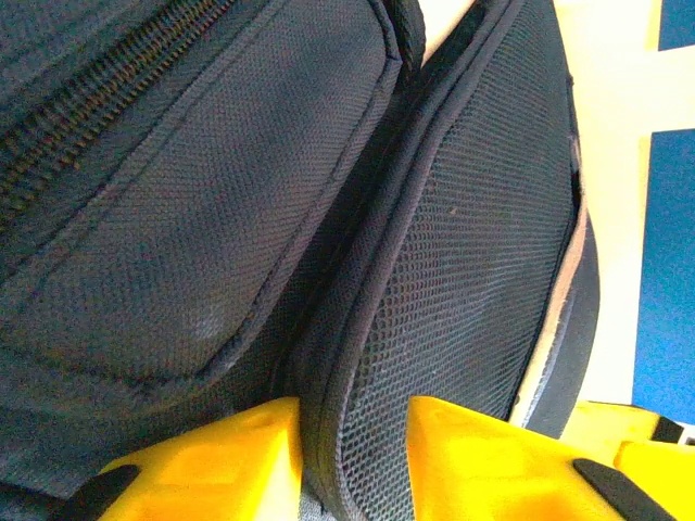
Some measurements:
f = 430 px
the spot at pixel <624, 304> camera range	63.7 centimeters.
front-most of the spot at pixel <675, 238>, the spot at pixel <476, 422>	The spot at pixel <476, 422>.
distance the spot at pixel <624, 304> to the spot at pixel <465, 110>	65.1 centimeters.
